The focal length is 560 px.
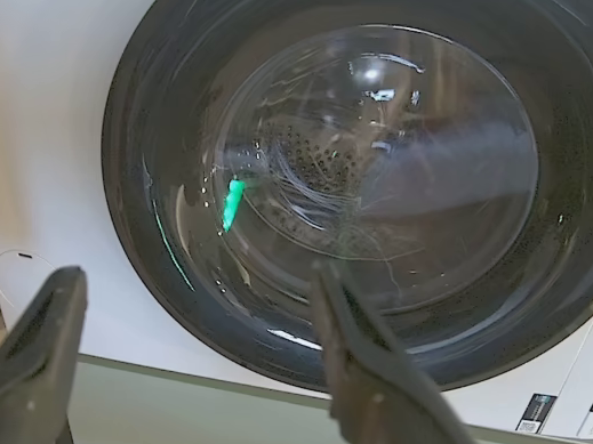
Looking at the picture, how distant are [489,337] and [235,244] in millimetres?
263

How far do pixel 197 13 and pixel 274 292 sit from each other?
0.29m

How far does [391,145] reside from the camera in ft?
1.73

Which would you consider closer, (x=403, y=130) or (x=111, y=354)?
(x=403, y=130)

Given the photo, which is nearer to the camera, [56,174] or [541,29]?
[541,29]

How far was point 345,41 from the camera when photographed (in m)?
0.47

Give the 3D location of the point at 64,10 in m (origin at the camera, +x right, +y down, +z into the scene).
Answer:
(-0.208, -0.192, 0.476)

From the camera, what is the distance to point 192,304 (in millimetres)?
592

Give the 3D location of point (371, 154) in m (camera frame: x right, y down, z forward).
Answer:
(0.068, -0.063, 0.533)

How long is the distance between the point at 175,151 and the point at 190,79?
7.2cm

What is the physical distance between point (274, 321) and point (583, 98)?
0.35 metres

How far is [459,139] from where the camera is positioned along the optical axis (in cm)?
51.0

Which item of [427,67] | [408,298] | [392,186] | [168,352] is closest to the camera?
[427,67]

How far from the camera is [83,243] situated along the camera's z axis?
618mm

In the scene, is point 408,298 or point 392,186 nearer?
point 392,186

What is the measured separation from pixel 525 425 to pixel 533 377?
0.08m

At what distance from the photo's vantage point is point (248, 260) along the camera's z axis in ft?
1.92

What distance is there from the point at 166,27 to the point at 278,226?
0.769 ft

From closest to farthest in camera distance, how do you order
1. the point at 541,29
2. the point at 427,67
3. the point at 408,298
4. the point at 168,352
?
the point at 541,29, the point at 427,67, the point at 408,298, the point at 168,352

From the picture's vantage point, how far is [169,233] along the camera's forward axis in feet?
1.82

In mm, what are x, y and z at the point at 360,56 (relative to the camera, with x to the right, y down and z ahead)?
(53, -140, 481)

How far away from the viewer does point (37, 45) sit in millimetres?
497

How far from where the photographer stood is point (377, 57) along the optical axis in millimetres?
480
